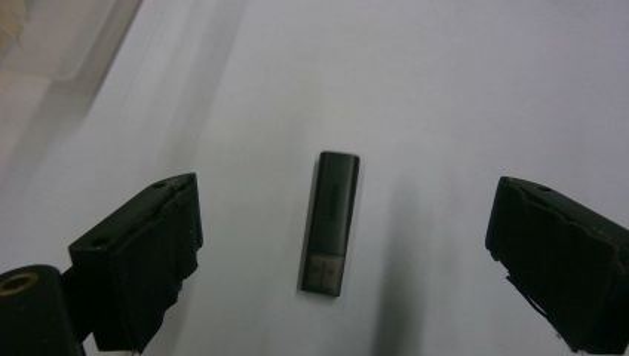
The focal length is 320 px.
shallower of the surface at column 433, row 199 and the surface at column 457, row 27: the surface at column 433, row 199
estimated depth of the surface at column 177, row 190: 8.3 centimetres
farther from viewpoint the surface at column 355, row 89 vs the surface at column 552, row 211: the surface at column 355, row 89
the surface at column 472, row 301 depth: 13.1 centimetres
